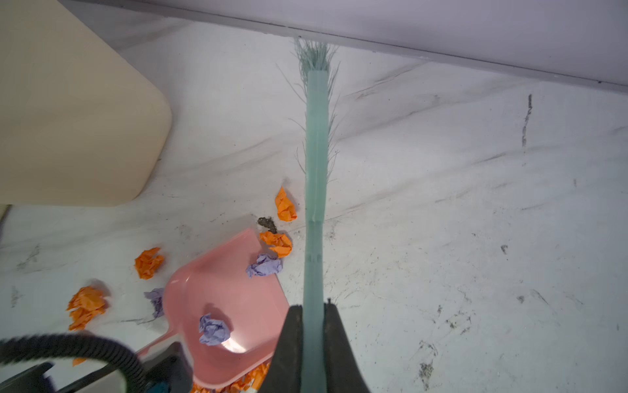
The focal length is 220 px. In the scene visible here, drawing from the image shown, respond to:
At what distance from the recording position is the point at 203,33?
1.192 ft

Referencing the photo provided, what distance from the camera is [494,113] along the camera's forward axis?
0.299m

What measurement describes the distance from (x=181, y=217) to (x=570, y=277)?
50.5 centimetres

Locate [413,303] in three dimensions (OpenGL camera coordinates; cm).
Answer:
(12.9, -13.2, -27.5)

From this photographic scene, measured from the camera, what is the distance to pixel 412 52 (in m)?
0.326

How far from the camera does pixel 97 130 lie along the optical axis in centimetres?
24.0

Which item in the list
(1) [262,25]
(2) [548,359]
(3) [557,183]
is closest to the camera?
(2) [548,359]

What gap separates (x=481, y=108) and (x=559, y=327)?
26.5 cm

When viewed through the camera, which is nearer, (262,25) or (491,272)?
(491,272)

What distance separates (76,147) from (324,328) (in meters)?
0.301

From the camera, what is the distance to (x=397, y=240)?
28.8 cm

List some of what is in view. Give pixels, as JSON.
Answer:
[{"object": "green brush", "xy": [316, 136]}]

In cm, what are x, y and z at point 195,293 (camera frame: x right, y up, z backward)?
(-15.7, -13.3, -30.3)

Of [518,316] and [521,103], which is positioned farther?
[521,103]

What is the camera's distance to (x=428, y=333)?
0.268 m

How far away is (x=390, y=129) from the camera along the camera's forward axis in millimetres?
310

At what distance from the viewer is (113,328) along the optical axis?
307 millimetres

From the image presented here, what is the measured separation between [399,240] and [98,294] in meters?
0.422
